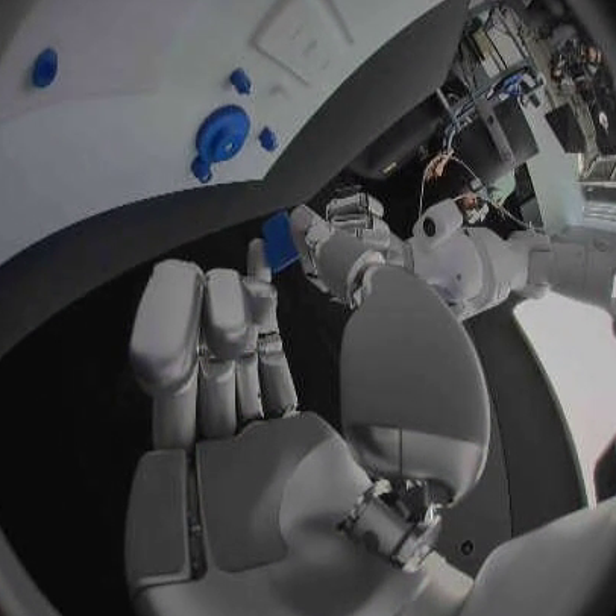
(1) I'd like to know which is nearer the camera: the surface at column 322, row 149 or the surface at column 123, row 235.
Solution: The surface at column 123, row 235.
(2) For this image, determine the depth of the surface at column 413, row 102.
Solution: Approximately 412 mm.
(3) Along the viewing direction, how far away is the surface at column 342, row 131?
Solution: Approximately 369 mm.
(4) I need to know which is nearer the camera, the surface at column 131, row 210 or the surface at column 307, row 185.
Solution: The surface at column 131, row 210.
